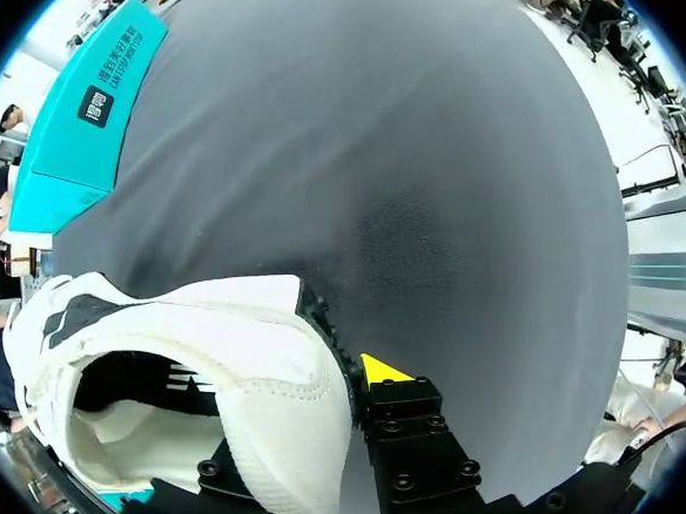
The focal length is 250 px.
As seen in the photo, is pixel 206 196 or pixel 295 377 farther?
pixel 206 196

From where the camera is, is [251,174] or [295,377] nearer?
[295,377]

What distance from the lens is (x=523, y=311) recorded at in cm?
16.8

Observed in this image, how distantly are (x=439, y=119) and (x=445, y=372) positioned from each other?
0.21 m

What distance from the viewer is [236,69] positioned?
19.7cm

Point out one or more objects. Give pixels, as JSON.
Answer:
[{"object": "white shoe", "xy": [166, 339]}]

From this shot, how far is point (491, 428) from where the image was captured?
167 millimetres

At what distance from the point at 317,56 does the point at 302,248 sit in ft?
0.64

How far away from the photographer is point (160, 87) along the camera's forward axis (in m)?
0.21

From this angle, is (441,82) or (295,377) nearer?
(295,377)

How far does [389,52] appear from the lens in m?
0.18

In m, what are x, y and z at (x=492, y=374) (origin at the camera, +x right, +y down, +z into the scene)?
(0.131, 0.102, 0.169)

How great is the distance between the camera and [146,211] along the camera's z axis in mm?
201

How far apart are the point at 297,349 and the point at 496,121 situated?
0.24 m

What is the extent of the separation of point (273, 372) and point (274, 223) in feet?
0.46

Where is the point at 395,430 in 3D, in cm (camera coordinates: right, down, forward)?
(1.7, 5.5, 6.4)

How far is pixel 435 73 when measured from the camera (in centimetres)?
17.9

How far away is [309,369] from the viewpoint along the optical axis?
0.07 metres
